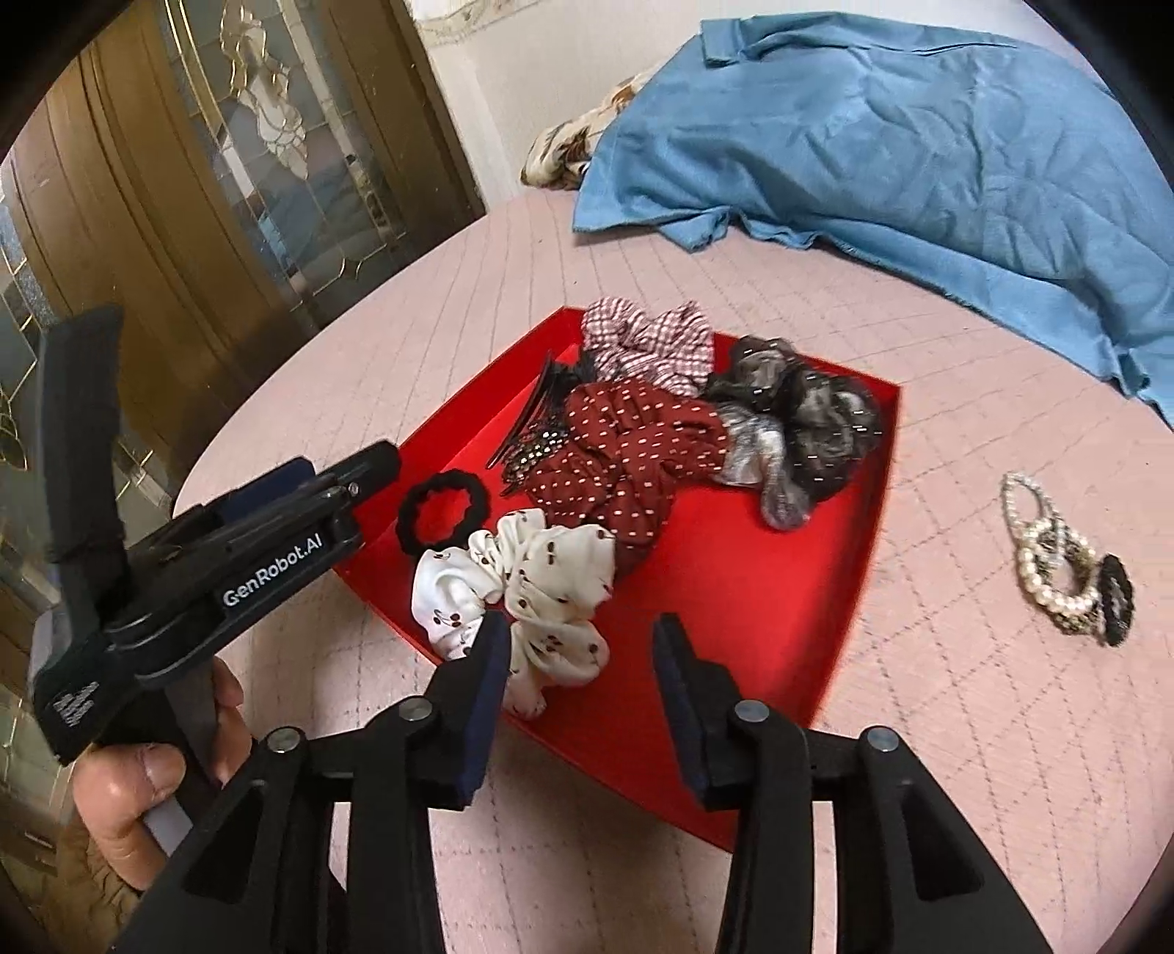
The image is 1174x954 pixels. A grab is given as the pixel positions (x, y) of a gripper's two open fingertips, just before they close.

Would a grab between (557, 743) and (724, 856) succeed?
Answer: No

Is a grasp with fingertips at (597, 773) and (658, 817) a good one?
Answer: No

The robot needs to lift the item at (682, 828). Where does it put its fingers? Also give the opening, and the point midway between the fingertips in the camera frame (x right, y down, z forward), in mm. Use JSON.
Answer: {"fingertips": [[611, 822], [657, 779]], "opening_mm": 24, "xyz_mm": [20, 106, 138]}

